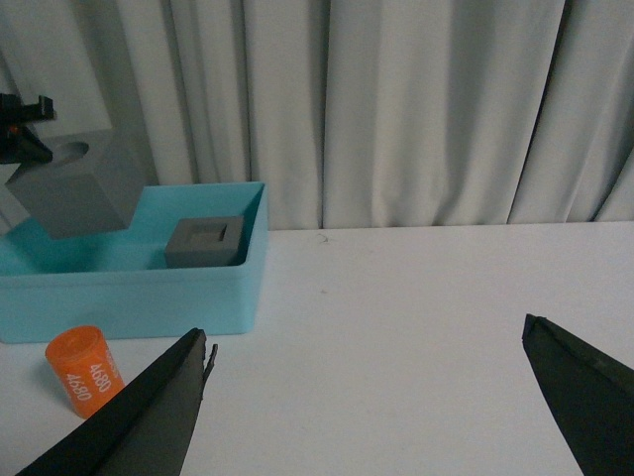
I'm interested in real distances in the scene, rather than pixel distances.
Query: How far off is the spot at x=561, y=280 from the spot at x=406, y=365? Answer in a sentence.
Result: The 3D distance between the spot at x=406, y=365 and the spot at x=561, y=280 comes to 291 mm.
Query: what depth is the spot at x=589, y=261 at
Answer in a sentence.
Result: The spot at x=589, y=261 lies at roughly 595 mm from the camera.
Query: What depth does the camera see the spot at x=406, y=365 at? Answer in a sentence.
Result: The depth of the spot at x=406, y=365 is 435 mm.
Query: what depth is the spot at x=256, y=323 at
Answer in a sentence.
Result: Measured from the camera, the spot at x=256, y=323 is 497 mm away.
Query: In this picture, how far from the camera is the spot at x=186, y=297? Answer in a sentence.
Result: Measured from the camera, the spot at x=186, y=297 is 436 mm away.
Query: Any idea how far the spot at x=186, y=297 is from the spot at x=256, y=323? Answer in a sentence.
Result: The segment joining the spot at x=186, y=297 and the spot at x=256, y=323 has a length of 100 mm.
